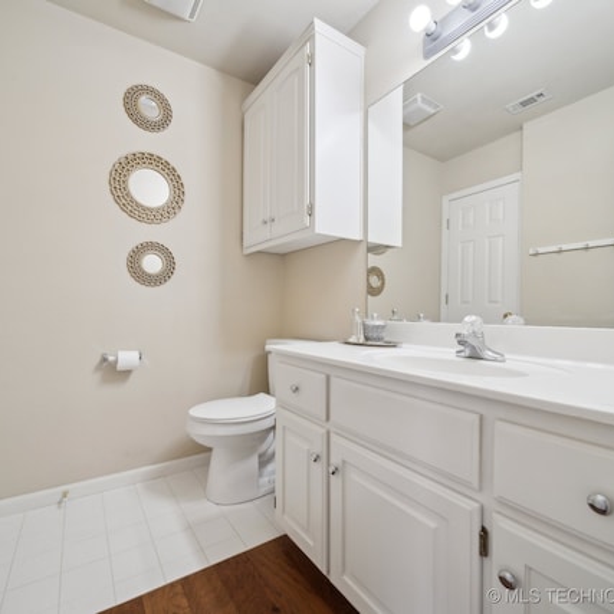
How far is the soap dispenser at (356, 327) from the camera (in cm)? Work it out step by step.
Endpoints: (359, 308), (353, 342)
Real size ≈ 16.7 cm
Size in pixels = √((359 − 353)² + (342 − 308)²) = 35 px
Focal length ≈ 330 px
Depth = focal length × real size ÷ size in pixels = 330 × 16.7 ÷ 35 = 157.5 cm
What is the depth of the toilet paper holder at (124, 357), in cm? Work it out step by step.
Endpoints: (100, 358), (142, 358)
Real size ≈ 21.8 cm
Size in pixels = 142 − 100 = 42 px
Depth = focal length × real size ÷ size in pixels = 330 × 21.8 ÷ 42 = 171.3 cm
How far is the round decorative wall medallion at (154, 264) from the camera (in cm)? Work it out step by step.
Endpoints: (126, 265), (176, 265)
Real size ≈ 27.9 cm
Size in pixels = 176 − 126 = 50 px
Depth = focal length × real size ÷ size in pixels = 330 × 27.9 ÷ 50 = 184.1 cm
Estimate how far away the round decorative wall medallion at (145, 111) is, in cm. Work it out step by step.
Endpoints: (123, 107), (171, 108)
Real size ≈ 26.6 cm
Size in pixels = √((171 − 123)² + (108 − 107)²) = 48 px
Depth = focal length × real size ÷ size in pixels = 330 × 26.6 ÷ 48 = 182.9 cm
